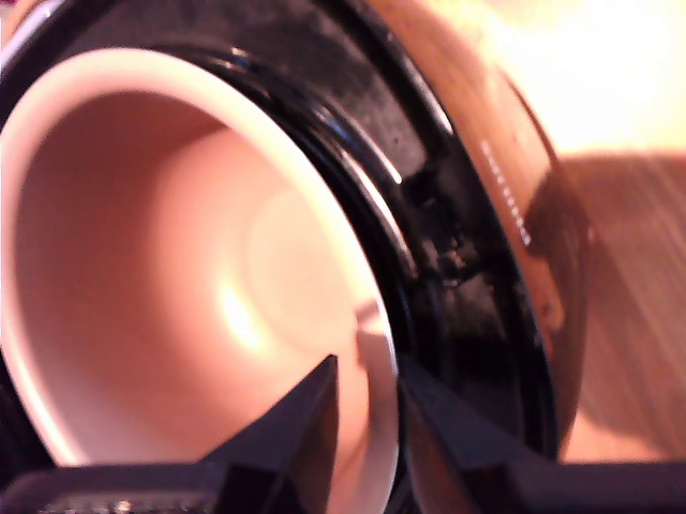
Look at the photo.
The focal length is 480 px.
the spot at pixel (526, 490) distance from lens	2.1 inches
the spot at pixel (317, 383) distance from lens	4.4 inches
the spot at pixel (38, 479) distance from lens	2.3 inches
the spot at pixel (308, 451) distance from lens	3.6 inches
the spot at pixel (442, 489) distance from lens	3.4 inches
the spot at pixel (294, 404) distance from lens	4.0 inches
